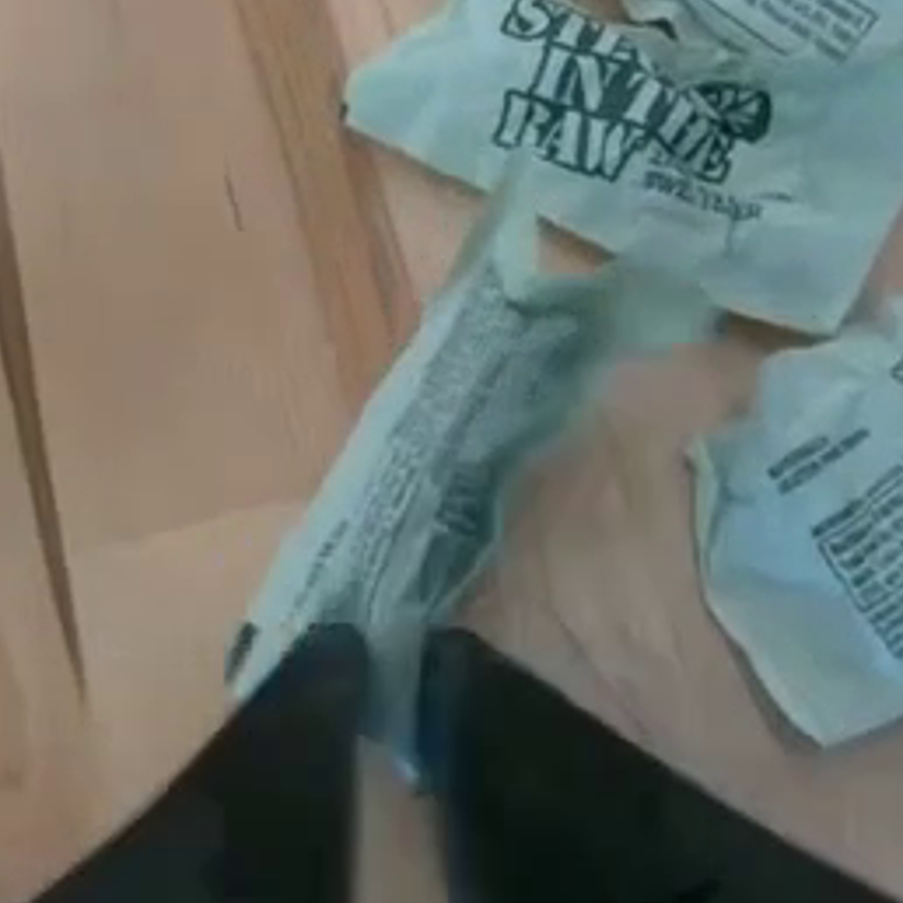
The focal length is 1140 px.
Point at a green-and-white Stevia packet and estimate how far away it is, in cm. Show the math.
Pixel: (726, 169)
Opposite edges: (378, 59), (900, 209)
Apparent size = √((900 - 378)² + (209 - 59)²) = 543 px
Actual size ≈ 5.5 cm
Depth = focal length × actual size / apparent size = 1140 × 5.5 / 543 = 11.5 cm
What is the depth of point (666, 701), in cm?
10.6
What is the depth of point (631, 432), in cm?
11.4
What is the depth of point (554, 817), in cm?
6.9
